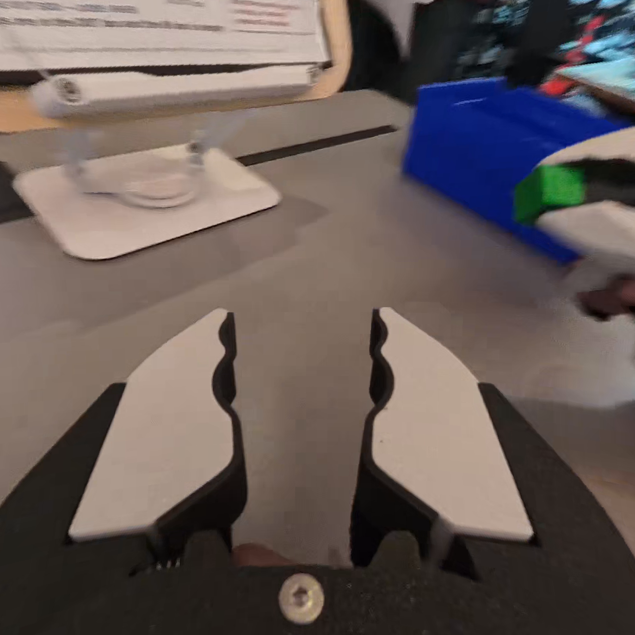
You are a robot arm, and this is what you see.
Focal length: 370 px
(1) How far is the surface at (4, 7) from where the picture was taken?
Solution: About 20.0 cm.
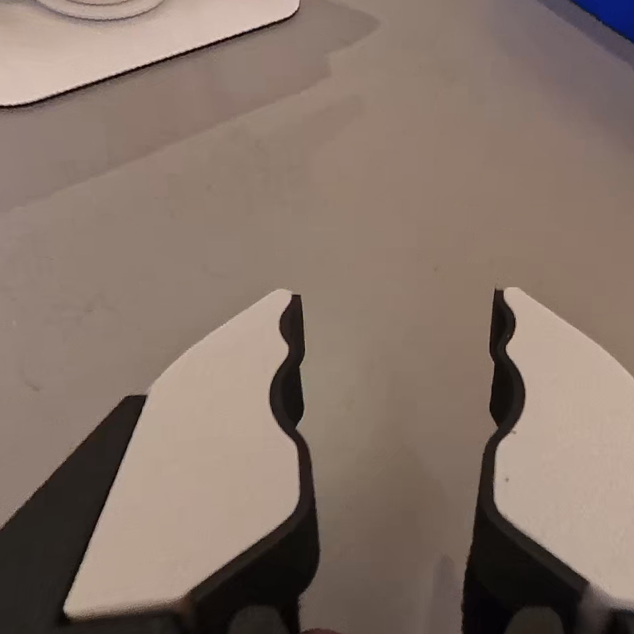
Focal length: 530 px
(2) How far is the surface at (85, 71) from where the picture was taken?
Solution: About 34.5 cm.
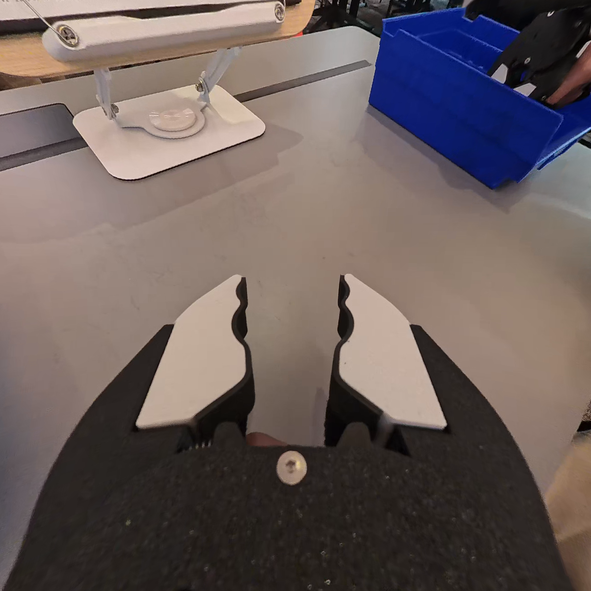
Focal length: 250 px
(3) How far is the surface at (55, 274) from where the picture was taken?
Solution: About 23.3 cm.
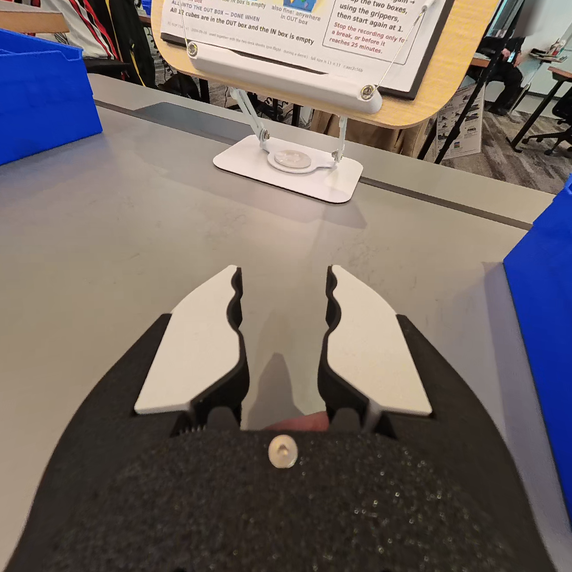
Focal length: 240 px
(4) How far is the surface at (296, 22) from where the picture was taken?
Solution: About 23.6 cm.
